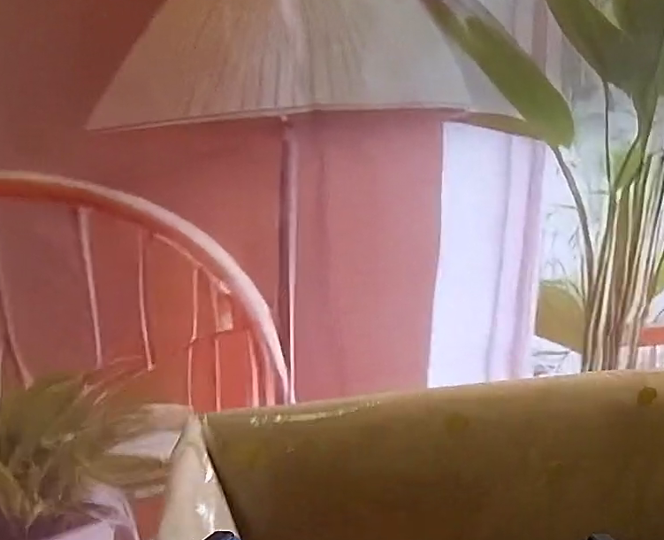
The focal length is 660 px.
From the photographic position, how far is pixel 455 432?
0.852ft

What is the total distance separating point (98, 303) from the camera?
0.38m

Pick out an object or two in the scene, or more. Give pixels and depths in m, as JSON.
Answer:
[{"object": "open cardboard box", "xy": [507, 488], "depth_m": 0.266}]

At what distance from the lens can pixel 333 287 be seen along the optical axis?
1.430ft

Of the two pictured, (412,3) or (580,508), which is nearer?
(580,508)

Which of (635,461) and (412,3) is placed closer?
(635,461)

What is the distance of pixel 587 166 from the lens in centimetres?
47.6

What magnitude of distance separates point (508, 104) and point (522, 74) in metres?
0.02

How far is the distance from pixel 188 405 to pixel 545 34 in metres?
0.35

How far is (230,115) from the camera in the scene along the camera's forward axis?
0.37 metres

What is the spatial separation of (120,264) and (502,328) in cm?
29.1

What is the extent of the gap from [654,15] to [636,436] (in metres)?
0.35

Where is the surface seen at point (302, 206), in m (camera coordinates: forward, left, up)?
(0.409, 0.019, 0.040)

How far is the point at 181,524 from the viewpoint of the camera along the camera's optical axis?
0.19m

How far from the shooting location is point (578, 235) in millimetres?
493

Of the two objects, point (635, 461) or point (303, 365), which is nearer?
point (635, 461)

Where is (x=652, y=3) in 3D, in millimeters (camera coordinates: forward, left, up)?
(444, -241, 221)

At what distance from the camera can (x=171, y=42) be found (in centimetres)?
34.7
